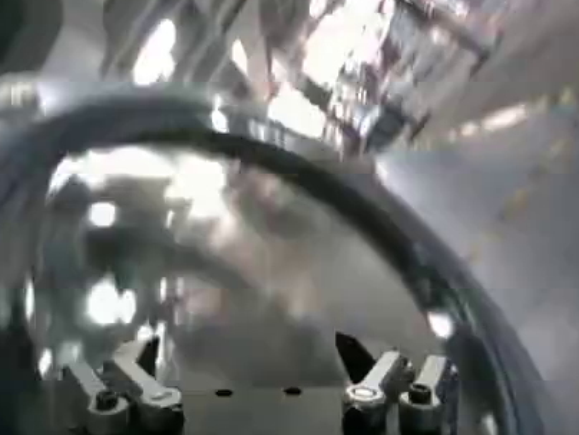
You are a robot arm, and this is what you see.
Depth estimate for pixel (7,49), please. It's roughly 4.39 m from the lens.
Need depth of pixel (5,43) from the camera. About 4.37 m from the camera.
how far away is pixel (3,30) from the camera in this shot 4.34 m, roughly.
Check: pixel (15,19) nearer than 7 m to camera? yes
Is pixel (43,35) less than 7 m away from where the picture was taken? yes
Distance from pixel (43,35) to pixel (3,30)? It's about 0.39 m.
